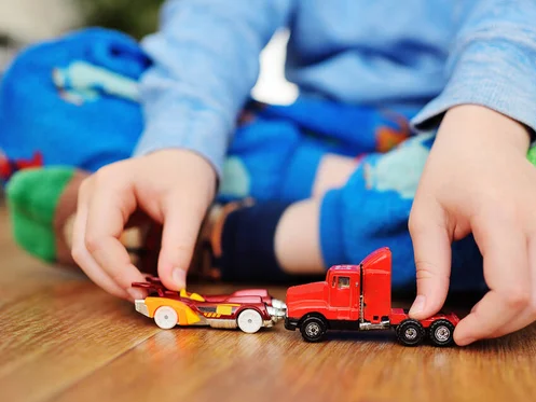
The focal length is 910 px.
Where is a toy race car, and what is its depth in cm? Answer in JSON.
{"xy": [209, 308], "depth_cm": 42.0}
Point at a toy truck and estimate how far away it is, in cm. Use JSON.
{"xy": [360, 305], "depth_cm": 40.3}
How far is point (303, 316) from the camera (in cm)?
40.7
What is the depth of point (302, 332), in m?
0.404
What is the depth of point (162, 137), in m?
0.493
